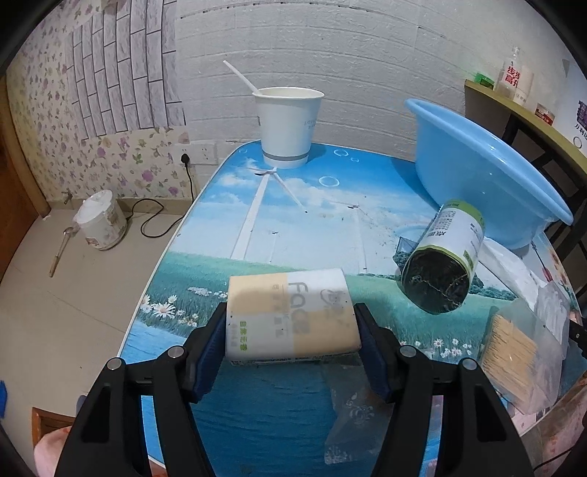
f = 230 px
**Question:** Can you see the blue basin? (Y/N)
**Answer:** Y.

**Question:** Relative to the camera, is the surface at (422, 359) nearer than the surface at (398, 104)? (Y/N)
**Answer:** Y.

